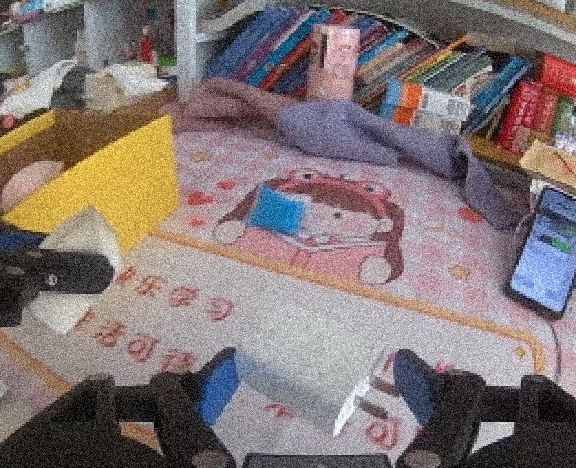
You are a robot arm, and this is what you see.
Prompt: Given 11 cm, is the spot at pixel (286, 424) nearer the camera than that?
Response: No.

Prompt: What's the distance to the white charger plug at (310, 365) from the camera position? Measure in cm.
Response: About 12.0 cm.

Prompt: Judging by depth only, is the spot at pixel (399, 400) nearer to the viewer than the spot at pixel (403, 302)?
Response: Yes.

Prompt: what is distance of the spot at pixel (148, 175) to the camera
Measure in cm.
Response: About 36.0 cm.

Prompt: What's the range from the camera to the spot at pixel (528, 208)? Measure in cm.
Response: About 48.1 cm.

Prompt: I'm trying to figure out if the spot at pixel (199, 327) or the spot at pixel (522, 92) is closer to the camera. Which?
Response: The spot at pixel (199, 327).

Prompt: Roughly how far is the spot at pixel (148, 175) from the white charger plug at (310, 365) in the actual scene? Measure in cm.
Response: About 30.6 cm.

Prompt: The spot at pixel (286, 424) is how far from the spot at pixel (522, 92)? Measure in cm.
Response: About 63.8 cm.

